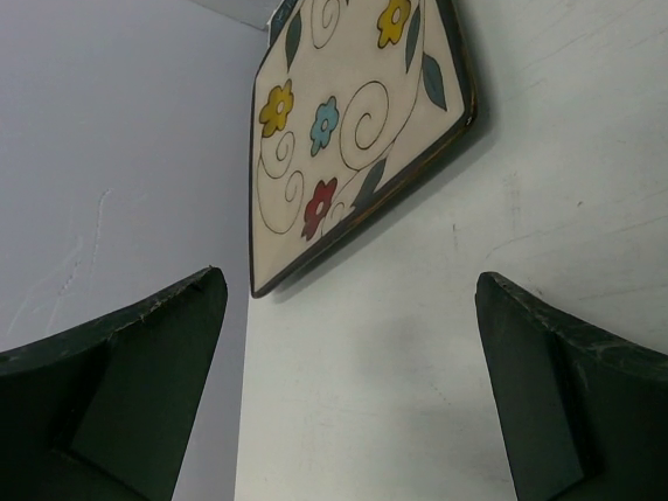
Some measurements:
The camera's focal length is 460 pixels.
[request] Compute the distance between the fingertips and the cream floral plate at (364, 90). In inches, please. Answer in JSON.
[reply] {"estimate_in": 5.6}
